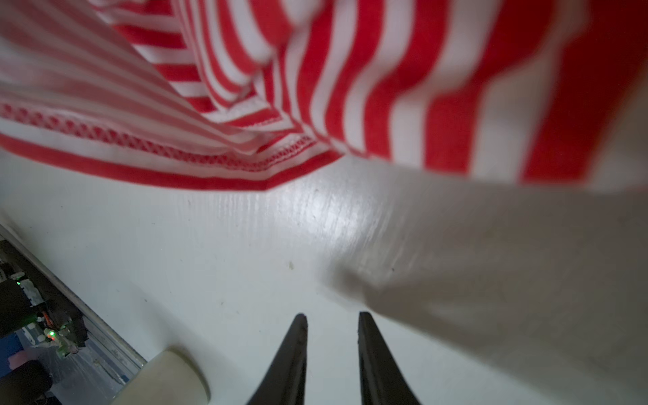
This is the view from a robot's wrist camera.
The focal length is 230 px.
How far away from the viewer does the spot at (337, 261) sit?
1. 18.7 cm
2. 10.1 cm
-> 2
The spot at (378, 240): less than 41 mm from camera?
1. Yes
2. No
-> 2
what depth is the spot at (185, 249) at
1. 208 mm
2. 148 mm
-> 2
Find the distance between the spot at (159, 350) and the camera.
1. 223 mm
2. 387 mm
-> 1
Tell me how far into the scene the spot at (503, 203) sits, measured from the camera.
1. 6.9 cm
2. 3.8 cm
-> 1
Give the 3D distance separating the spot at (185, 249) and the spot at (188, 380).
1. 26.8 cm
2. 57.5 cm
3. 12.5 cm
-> 3
